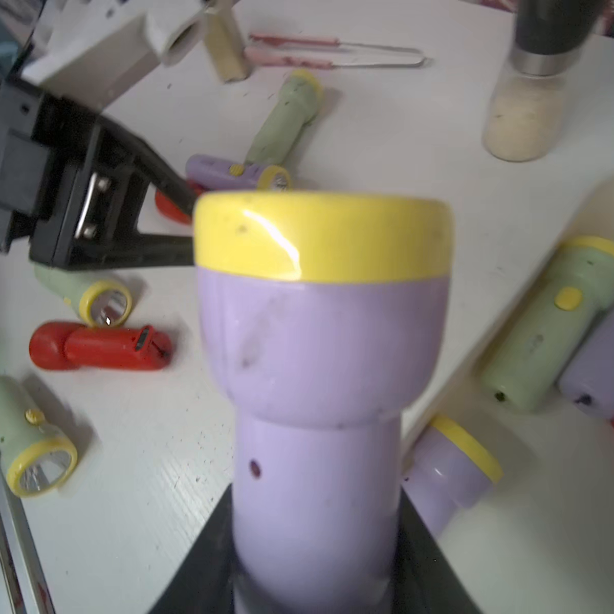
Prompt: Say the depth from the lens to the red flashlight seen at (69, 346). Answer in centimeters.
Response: The red flashlight seen at (69, 346) is at a depth of 31.0 cm.

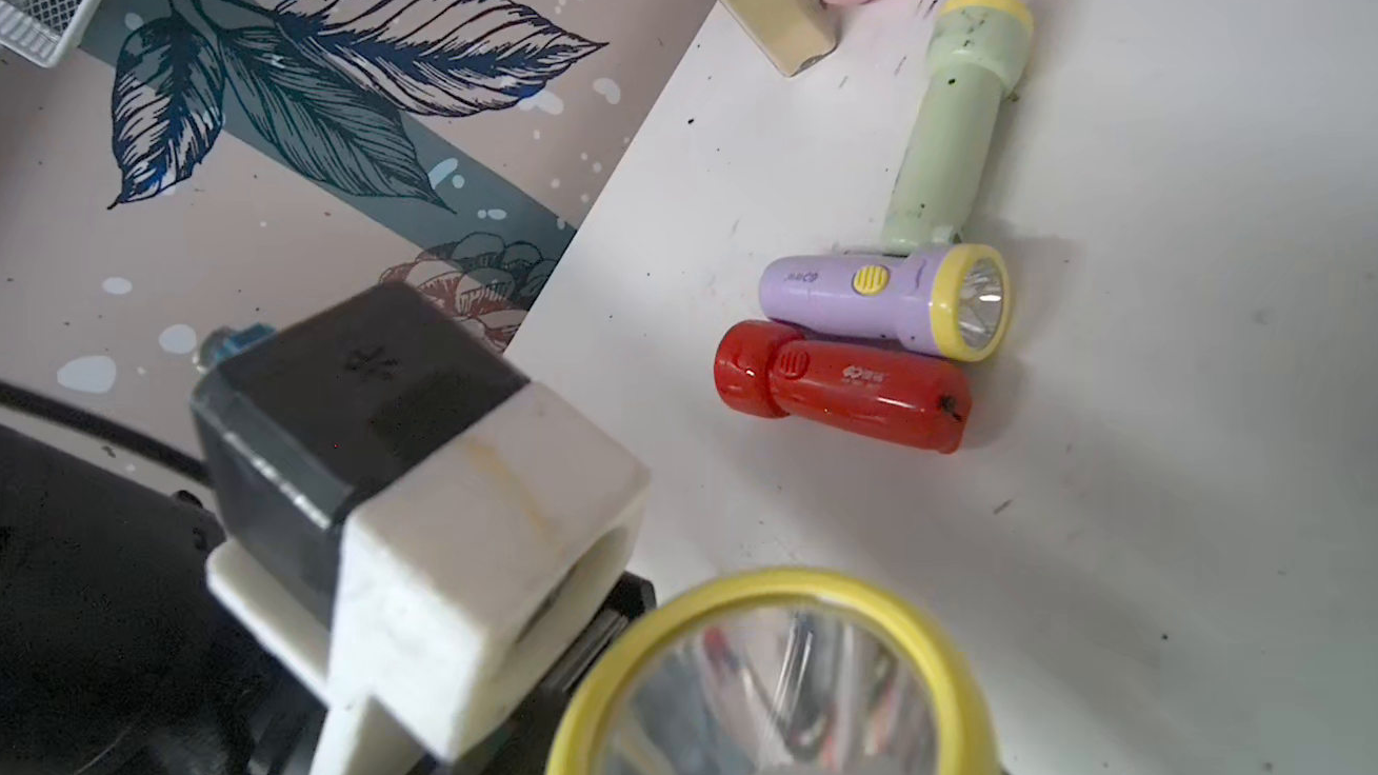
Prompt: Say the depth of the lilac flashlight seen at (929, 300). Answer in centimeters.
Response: The lilac flashlight seen at (929, 300) is at a depth of 28.5 cm.

